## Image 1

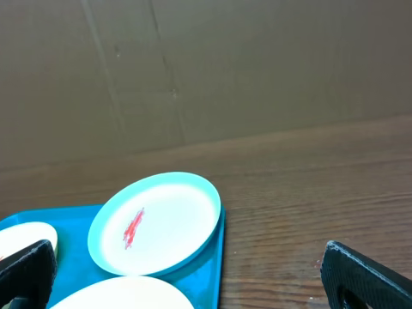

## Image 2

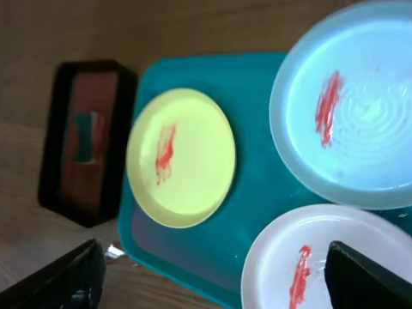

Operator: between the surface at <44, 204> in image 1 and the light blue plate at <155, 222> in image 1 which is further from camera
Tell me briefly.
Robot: Looks like the surface at <44, 204> in image 1.
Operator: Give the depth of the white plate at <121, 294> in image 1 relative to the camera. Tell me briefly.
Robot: 288 millimeters from the camera.
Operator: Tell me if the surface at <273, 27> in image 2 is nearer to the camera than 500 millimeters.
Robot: yes
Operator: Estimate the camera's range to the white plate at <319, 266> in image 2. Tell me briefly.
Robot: Looks like 277 millimeters.
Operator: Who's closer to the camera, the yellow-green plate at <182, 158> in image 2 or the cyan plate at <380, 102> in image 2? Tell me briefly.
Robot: The cyan plate, by the look of it.
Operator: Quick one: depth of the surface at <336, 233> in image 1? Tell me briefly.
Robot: 330 millimeters from the camera.
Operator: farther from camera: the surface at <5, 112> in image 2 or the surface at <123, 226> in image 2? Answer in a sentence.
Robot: The surface at <5, 112> in image 2 is further.
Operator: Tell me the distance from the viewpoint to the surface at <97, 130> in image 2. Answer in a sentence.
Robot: The camera is 488 millimeters from the surface at <97, 130> in image 2.
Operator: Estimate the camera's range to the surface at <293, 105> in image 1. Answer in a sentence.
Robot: The camera is 593 millimeters from the surface at <293, 105> in image 1.
